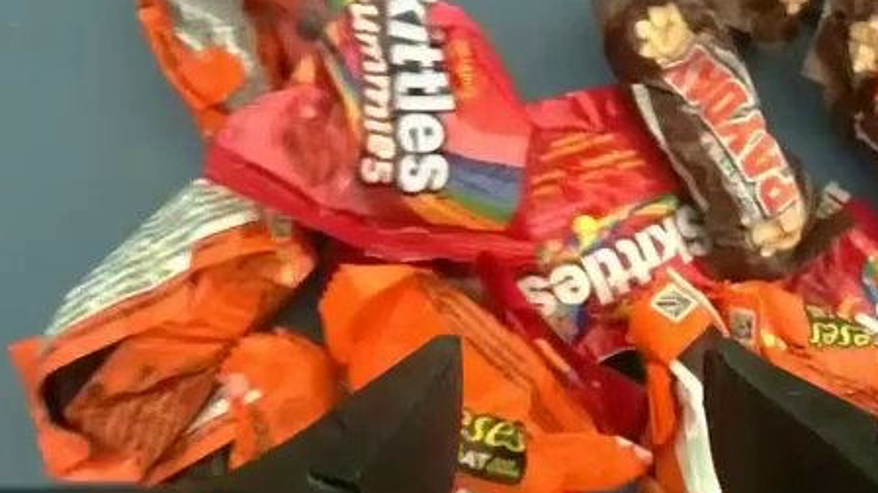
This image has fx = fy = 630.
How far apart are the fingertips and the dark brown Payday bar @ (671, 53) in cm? 9.6 cm
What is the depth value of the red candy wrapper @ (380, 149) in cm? 13.6 cm
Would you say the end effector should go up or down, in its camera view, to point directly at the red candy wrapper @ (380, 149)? up
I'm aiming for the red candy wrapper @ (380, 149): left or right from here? left
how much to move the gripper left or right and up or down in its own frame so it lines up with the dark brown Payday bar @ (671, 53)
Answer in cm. right 2.7 cm and up 4.6 cm
